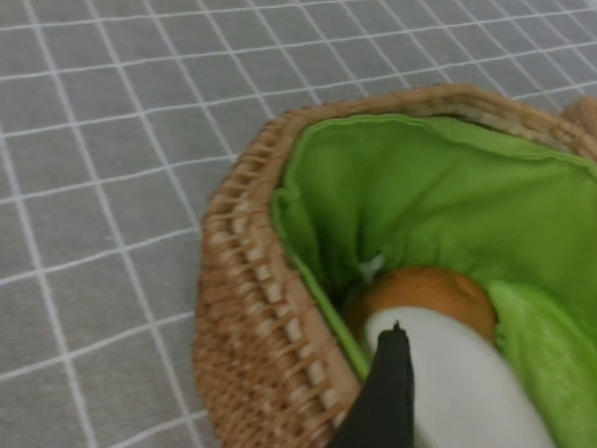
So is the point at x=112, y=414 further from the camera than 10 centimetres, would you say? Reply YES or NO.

YES

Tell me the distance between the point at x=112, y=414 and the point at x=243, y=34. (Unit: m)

0.28 metres

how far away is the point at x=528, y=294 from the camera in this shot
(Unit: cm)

23 centimetres

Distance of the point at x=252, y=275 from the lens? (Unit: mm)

167 millimetres

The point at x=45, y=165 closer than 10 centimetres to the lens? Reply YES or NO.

NO

